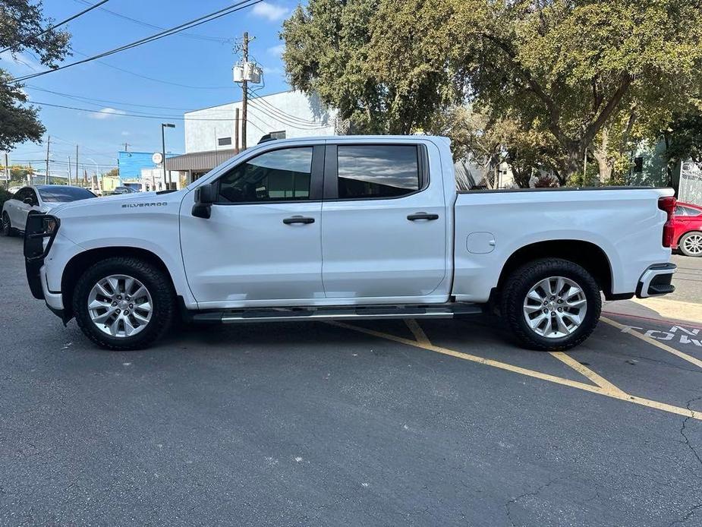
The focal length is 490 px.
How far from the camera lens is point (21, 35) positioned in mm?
19844

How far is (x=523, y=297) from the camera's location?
472cm

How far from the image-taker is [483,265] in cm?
466

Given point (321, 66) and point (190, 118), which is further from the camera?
point (190, 118)

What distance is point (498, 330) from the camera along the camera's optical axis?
5.70m

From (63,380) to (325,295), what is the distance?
2.37m

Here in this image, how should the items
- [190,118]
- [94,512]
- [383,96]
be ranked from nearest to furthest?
[94,512]
[383,96]
[190,118]

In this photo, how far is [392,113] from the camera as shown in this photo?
67.2 feet

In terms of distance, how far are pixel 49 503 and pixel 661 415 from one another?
4.01 metres

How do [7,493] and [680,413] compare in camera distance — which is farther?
[680,413]

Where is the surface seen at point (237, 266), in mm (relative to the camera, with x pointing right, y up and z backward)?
(-1069, -25, -4594)

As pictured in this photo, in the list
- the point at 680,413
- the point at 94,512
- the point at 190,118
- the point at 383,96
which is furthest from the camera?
the point at 190,118

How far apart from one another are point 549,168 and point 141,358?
3249cm

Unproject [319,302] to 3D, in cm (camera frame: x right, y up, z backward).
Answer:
(-30, -38, -471)

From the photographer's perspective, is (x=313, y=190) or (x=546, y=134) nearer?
(x=313, y=190)

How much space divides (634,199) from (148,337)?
4827 millimetres

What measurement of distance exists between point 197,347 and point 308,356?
1.19 meters

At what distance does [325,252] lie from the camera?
4578 mm

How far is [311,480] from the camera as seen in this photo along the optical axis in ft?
9.18

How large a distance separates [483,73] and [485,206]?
43.1ft

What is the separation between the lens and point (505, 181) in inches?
1879

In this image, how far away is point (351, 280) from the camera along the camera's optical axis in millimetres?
4625

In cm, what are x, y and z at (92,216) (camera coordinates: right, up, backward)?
(-242, 44, -458)
